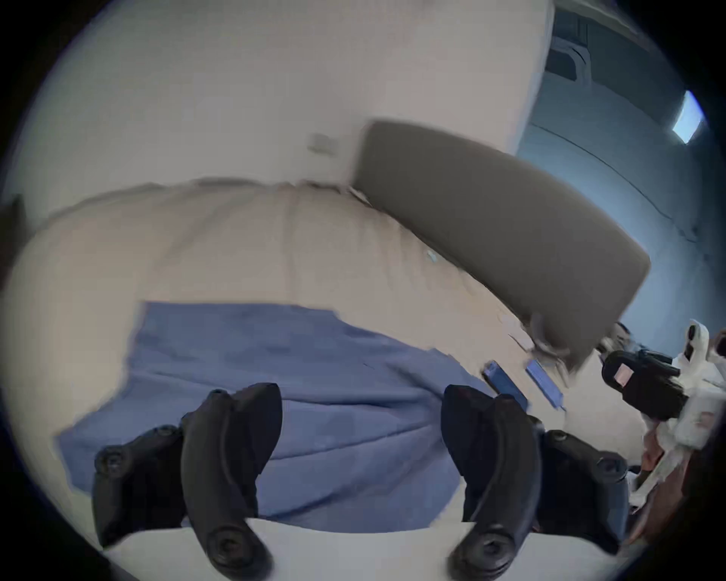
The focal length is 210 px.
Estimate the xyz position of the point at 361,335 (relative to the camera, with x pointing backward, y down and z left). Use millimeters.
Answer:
(-365, 76, 3)

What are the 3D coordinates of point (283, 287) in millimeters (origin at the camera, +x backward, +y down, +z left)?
(-405, -7, 159)

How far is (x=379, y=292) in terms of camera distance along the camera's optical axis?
1.634 feet

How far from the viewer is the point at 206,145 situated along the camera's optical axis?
67.8 cm

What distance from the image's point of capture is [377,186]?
110.7cm

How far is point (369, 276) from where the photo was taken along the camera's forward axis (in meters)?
0.540

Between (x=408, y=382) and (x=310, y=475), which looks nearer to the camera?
(x=310, y=475)

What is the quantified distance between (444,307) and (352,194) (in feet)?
3.046

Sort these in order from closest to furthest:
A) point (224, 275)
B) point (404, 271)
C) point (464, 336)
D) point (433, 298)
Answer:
point (224, 275)
point (464, 336)
point (433, 298)
point (404, 271)

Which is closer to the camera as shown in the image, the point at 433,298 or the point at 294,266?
the point at 294,266

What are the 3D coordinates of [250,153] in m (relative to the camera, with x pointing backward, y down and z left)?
(-0.843, -0.695, 0.572)

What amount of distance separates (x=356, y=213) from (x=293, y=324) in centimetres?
72.0

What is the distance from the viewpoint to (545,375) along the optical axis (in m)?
0.424

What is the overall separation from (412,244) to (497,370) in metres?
0.577

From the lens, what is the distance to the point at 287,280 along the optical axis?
1.395ft

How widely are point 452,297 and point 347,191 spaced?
925 millimetres

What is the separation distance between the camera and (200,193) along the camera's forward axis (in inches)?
24.60

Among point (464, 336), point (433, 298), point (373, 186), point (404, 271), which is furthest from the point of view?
point (373, 186)

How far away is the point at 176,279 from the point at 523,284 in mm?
963

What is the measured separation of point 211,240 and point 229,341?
1.022 ft

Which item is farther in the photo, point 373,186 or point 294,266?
point 373,186

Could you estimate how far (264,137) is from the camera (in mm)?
825

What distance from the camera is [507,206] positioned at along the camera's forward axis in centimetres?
60.9
